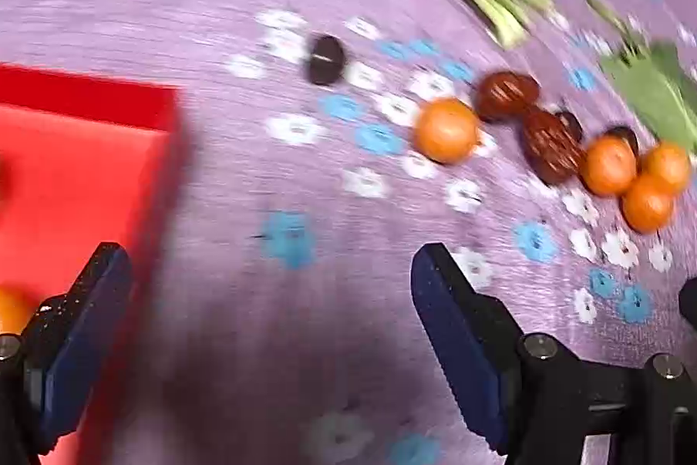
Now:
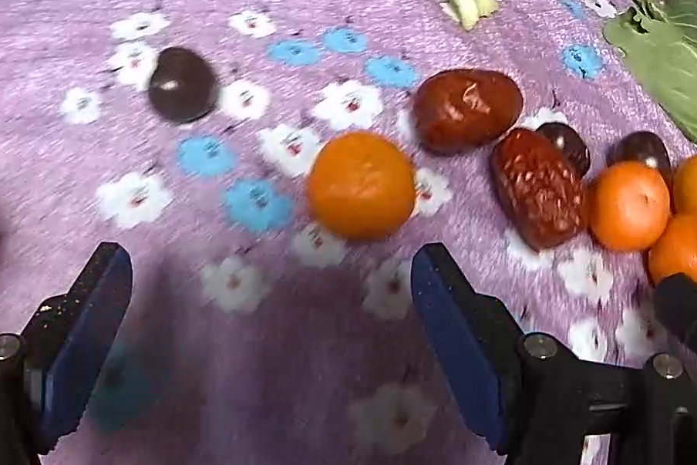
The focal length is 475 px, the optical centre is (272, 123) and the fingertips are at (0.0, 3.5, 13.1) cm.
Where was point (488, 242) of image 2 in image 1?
[518, 175]
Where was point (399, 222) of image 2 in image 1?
[466, 156]
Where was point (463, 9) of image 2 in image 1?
[503, 36]
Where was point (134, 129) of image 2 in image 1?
[288, 86]
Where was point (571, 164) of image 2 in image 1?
[572, 135]
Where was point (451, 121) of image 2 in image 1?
[498, 98]
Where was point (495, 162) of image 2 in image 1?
[523, 128]
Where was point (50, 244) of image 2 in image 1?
[235, 154]
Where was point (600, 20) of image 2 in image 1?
[598, 54]
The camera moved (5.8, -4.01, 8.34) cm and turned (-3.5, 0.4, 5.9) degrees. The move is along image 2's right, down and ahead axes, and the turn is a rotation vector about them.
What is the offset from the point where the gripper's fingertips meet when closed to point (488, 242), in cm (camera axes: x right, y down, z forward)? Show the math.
In image 1: (518, 175)
Lens distortion: large, but it has little effect on this depth
Corrected for the turn = (518, 175) rotated by (3.5, -0.4, -5.9) degrees = (516, 121)
Shift in y = 121 - 242 = -121 px
Pixels from centre = 121 - 123 = -2 px
Depth = (focal length × move down - pixels from centre × move ahead) / shift = (475 × (-4.01) - (-2) × 8.34) / (-121) = (-1904.75 - (-16.68)) / (-121) = -1888.07 / (-121) = 15.6 cm
Right of the camera ≈ 7.9 cm
Down from the camera ≈ 4.3 cm
From the fingertips = (right, down, depth) - fingertips = (7.9, 4.3, 15.6) - (0.0, 3.5, 13.1) = (7.9, 0.8, 2.5) cm
Between the fingers? no
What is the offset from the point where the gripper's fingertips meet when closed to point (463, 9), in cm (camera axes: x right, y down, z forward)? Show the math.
In image 1: (503, 36)
Lens distortion: too large to triangulate
Estimated depth ≈ 20.8 cm
Right of the camera ≈ 9.1 cm
Down from the camera ≈ -5.4 cm
From the fingertips = (right, down, depth) - fingertips = (9.1, -5.4, 20.8) - (0.0, 3.5, 13.1) = (9.1, -8.9, 7.7) cm
Between the fingers? no
